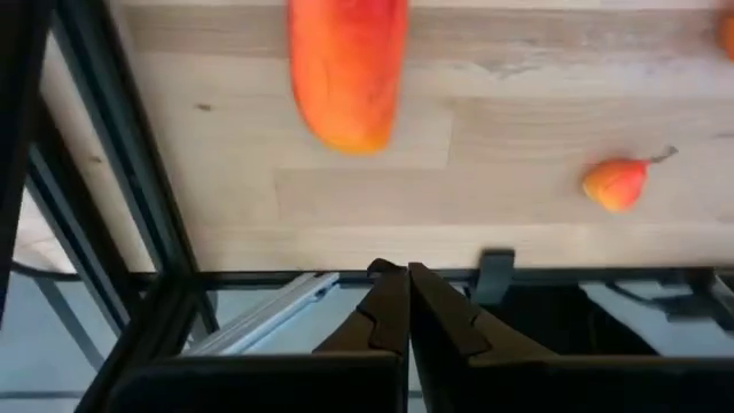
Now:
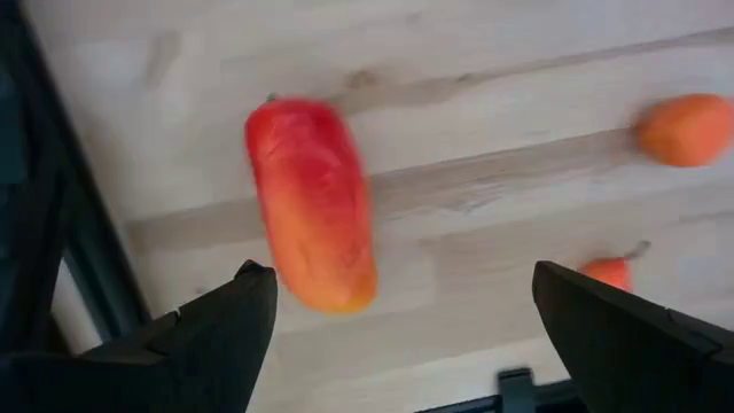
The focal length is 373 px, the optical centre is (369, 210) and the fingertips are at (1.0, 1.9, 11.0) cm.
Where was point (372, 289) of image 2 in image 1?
[386, 136]
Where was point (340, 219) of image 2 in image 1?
[372, 42]
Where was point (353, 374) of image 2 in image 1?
[348, 222]
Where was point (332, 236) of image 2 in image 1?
[360, 59]
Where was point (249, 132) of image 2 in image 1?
out of view
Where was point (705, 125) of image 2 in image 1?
out of view
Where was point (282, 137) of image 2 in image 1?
out of view
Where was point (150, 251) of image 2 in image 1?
[148, 49]
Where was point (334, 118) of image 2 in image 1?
out of view
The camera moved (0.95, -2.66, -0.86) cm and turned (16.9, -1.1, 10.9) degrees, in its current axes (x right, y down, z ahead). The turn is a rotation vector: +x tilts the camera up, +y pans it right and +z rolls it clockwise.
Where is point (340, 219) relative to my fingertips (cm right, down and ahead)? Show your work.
Same point in image 1: (372, 42)
Lens distortion: small
Corrected for the turn = (372, 42) rotated by (-16.9, 1.1, -10.9) degrees = (359, 163)
Shift in y = 163 - 219 = -56 px
Pixels from centre = 163 - 210 = -47 px
Depth = (focal length * move down - pixels from centre * move ahead) / shift = (373 * (-2.66) - (-47) * (-0.86)) / (-56) = (-992.18 - 40.42) / (-56) = -1032.6 / (-56) = 18.4 cm
Right of the camera = (x - centre x) * depth / focal length = (340 - 369) * 18.4 / 373 = -1.4 cm
Down from the camera = (y - centre y) * depth / focal length = (219 - 210) * 18.4 / 373 = 0.4 cm
Offset = (right, down, depth) - fingertips = (-1.4, 0.4, 18.4) - (1.0, 1.9, 11.0) = (-2.4, -1.5, 7.4) cm
Between the fingers? no
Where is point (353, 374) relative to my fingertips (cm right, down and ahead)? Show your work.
Same point in image 1: (348, 222)
Lens distortion: small
Corrected for the turn = (348, 222) rotated by (-16.9, 1.1, -10.9) degrees = (368, 339)
Shift in y = 339 - 374 = -35 px
Pixels from centre = 339 - 210 = 129 px
Depth = (focal length * move down - pixels from centre * move ahead) / shift = (373 * (-2.66) - 129 * (-0.86)) / (-35) = (-992.18 - (-110.94)) / (-35) = -881.24 / (-35) = 25.2 cm
Right of the camera = (x - centre x) * depth / focal length = (353 - 369) * 25.2 / 373 = -1.1 cm
Down from the camera = (y - centre y) * depth / focal length = (374 - 210) * 25.2 / 373 = 11.1 cm
Offset = (right, down, depth) - fingertips = (-1.1, 11.1, 25.2) - (1.0, 1.9, 11.0) = (-2.1, 9.2, 14.2) cm
Between the fingers? no
